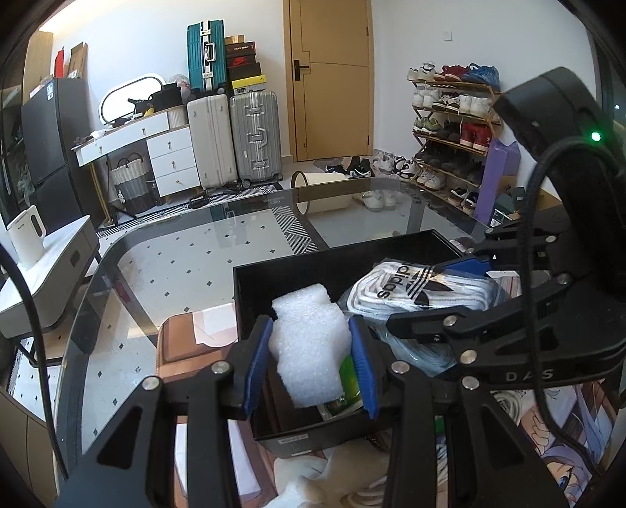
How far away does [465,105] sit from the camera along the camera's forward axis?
994 millimetres

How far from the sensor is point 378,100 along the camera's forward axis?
207.3cm

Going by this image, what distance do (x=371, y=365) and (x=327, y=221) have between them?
34.0 cm

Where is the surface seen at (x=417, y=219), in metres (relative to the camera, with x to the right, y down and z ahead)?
(0.187, -0.072, 0.392)

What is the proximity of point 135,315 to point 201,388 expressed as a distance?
0.240m

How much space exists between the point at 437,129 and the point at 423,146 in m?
0.276

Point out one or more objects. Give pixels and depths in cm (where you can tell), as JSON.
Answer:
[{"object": "wooden door", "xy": [331, 78], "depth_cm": 185.6}, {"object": "pale cloth", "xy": [333, 476]}, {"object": "shoe rack", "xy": [449, 129], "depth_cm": 127.4}, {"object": "glass table", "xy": [176, 257]}, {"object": "black box", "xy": [282, 279], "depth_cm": 17.3}, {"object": "tipped pale bin", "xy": [321, 192], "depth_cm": 50.7}]

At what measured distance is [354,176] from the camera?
68.04 inches

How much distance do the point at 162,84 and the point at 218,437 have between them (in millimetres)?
2279

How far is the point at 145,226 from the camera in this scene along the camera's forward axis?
0.407 m

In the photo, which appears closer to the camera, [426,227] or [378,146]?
[426,227]

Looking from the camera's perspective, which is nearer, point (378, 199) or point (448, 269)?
point (448, 269)

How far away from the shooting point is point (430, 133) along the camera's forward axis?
137.9 cm

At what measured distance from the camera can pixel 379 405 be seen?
2.50 inches

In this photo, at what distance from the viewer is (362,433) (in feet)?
0.377

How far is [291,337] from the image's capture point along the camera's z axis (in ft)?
0.352

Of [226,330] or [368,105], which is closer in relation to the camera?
[226,330]

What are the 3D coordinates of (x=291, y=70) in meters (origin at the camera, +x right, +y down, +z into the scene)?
(-0.185, -1.743, 1.698)
